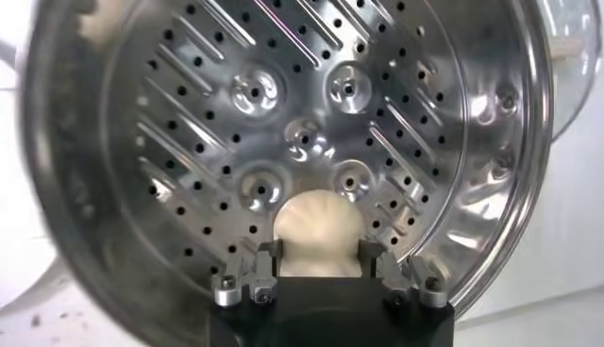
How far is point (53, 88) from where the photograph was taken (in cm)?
15.3

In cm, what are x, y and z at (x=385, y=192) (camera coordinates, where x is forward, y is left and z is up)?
(25.7, -6.7, -1.5)

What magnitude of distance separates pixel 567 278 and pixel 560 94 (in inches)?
12.15

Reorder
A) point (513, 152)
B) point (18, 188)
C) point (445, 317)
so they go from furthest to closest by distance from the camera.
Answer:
point (18, 188) → point (513, 152) → point (445, 317)

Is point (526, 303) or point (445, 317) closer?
point (445, 317)

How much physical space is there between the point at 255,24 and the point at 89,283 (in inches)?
8.07

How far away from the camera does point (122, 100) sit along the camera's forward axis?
20.1 centimetres

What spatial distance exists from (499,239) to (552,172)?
363 millimetres

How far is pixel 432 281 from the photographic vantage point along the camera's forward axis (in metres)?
0.15

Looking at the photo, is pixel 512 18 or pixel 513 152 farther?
pixel 513 152

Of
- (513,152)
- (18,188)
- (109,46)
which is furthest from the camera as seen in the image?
(18,188)

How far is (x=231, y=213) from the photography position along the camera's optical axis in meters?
0.24

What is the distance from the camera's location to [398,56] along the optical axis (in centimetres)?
24.0

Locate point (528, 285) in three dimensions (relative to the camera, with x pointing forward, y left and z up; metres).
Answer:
(0.501, -0.364, -0.181)

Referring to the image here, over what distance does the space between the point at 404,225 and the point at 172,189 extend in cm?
19.0

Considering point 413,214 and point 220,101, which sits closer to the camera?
point 220,101

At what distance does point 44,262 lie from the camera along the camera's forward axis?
342mm

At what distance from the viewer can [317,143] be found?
24.0 centimetres

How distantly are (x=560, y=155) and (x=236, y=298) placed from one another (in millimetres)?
536

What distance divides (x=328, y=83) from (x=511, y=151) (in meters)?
0.14

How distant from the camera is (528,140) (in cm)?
20.7

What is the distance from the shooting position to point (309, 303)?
143 millimetres

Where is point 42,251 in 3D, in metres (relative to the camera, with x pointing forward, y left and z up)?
(0.339, 0.291, -0.085)
